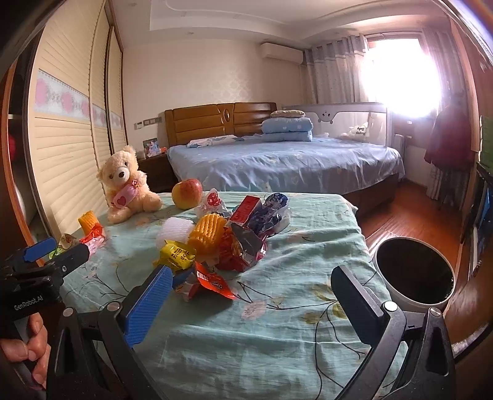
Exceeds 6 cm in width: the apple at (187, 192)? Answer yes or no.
yes
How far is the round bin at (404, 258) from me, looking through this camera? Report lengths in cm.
Around 32.1 cm.
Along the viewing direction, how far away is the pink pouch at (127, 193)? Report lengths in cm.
That's 45.4 cm.
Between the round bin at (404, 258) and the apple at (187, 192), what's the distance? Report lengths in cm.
My estimate is 57.3 cm.
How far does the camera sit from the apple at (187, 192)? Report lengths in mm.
487 mm from the camera.
